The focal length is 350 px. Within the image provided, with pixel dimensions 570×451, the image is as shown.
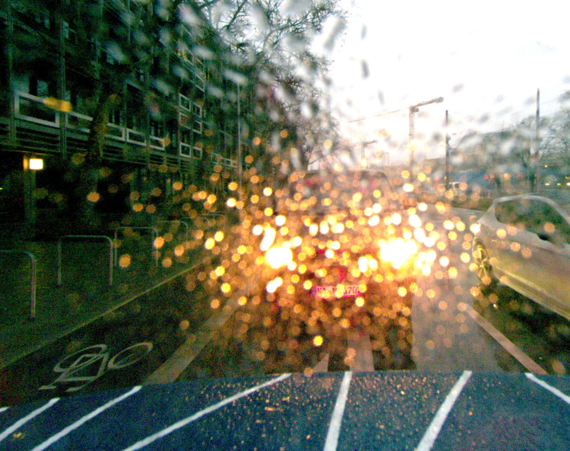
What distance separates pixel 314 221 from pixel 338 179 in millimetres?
749

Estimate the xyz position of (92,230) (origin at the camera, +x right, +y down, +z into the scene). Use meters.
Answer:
(-5.89, 0.10, 12.67)

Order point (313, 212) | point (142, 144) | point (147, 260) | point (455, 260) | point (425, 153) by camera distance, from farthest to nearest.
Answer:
point (425, 153) > point (142, 144) > point (147, 260) > point (455, 260) > point (313, 212)

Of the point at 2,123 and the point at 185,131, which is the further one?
the point at 185,131

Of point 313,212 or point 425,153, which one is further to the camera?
point 425,153

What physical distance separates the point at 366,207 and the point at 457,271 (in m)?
2.92

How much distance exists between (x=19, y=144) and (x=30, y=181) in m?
1.85

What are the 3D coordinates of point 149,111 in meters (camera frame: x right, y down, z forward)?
(-8.72, -7.75, 25.17)

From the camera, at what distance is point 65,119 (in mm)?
18207

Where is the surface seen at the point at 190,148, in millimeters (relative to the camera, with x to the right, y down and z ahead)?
(-7759, -6861, 32304)

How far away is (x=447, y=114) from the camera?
34.2 metres

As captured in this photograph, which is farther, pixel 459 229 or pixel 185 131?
pixel 185 131

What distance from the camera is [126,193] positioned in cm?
2557

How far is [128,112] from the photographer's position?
25.3 meters

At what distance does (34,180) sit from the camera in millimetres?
18671

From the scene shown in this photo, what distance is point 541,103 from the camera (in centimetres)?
1493

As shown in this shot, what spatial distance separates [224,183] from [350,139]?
26.4m

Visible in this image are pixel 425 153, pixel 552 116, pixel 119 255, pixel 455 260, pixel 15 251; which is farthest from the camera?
pixel 552 116

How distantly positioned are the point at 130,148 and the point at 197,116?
11.1 m

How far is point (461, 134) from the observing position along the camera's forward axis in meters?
34.4

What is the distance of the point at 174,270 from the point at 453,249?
6860 millimetres

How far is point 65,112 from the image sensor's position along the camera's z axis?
18166mm

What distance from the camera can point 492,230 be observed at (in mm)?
4867
